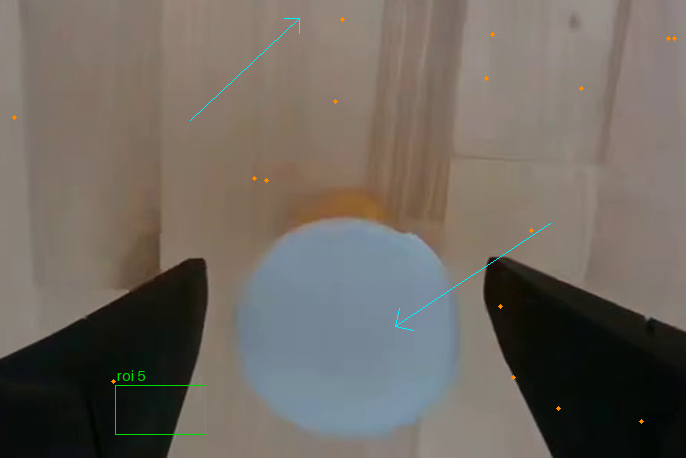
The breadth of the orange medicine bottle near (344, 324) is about 0.04 meters.
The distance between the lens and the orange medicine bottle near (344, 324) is 0.09 meters.
